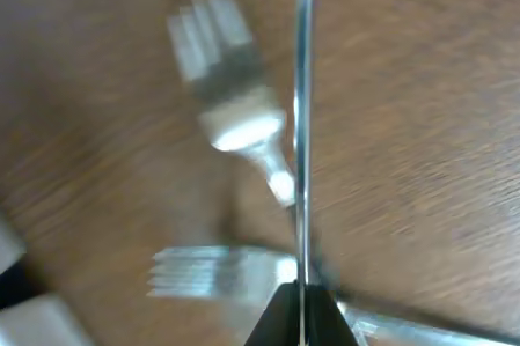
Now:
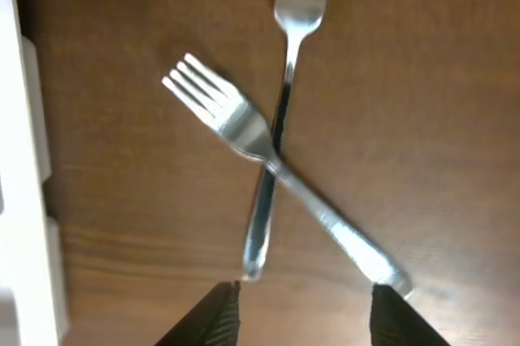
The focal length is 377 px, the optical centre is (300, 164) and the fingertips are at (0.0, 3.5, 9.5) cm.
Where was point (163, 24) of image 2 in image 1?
[136, 213]
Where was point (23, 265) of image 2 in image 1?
out of view
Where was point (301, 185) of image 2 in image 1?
[390, 321]
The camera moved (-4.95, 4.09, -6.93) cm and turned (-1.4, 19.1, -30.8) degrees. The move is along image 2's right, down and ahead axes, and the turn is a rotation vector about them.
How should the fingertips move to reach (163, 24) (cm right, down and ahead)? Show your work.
Match in image 1: (136, 213)
Lens distortion: small
Without the rotation = (136, 213) rotated by (1.4, -19.1, 30.8) degrees = (-40, 63)
Shift in x = -40 − 163 = -203 px
Pixels from centre = -40 − 300 = -340 px
Depth = (focal length × move right − pixels from centre × move ahead) ÷ shift = (377 × (-4.95) − (-340) × (-6.93)) ÷ (-203) = (-1866.15 − 2356.2) ÷ (-203) = -4222.35 ÷ (-203) = 20.8 cm
Right of the camera = (x − centre x) × depth ÷ focal length = (163 − 300) × 20.8 ÷ 377 = -7.6 cm
Down from the camera = (y − centre y) × depth ÷ focal length = (24 − 164) × 20.8 ÷ 377 = -7.7 cm
From the fingertips = (right, down, depth) − fingertips = (-7.6, -7.7, 20.8) − (0.0, 3.5, 9.5) = (-7.6, -11.2, 11.3) cm
Between the fingers? no
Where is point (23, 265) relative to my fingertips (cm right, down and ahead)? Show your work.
Match in image 1: out of view, so can't triangulate
Estimated depth ≈ 17.9 cm
Right of the camera ≈ -13.3 cm
Down from the camera ≈ 4.9 cm
From the fingertips = (right, down, depth) − fingertips = (-13.3, 4.9, 17.9) − (0.0, 3.5, 9.5) = (-13.3, 1.4, 8.4) cm
Between the fingers? no
